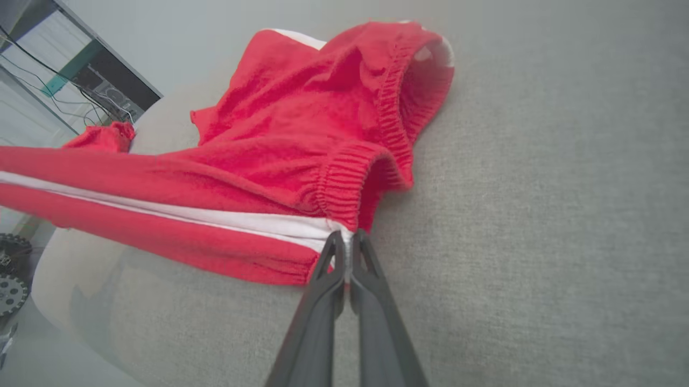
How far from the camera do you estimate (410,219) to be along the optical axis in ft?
0.50

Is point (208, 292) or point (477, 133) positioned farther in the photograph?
point (208, 292)

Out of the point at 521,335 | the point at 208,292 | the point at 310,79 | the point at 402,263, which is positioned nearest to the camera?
the point at 521,335

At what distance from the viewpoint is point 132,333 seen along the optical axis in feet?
0.71

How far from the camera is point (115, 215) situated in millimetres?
169

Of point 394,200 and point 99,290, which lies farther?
point 99,290

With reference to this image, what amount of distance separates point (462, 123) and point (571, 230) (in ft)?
0.30

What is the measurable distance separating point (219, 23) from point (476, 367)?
0.93 metres

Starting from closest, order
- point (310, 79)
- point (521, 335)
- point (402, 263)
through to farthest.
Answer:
point (521, 335) < point (402, 263) < point (310, 79)

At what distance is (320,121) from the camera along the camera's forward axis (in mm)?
209

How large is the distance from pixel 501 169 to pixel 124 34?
43.84 inches

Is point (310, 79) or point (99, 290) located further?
point (99, 290)

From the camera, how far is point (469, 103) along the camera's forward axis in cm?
17.7

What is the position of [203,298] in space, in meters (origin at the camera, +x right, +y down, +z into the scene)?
(-0.107, 0.064, 0.198)

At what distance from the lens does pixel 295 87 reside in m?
0.25

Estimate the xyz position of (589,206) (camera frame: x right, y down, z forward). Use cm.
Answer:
(11.1, -0.4, 11.7)

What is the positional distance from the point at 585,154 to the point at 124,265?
0.40 meters

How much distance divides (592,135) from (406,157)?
95 millimetres

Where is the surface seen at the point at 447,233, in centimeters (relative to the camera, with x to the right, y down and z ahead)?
(5.4, 1.0, 13.9)

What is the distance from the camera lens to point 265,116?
0.23 meters

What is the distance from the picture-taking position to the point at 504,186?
13.8 cm

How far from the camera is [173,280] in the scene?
0.23 m

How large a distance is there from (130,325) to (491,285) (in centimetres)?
28.2
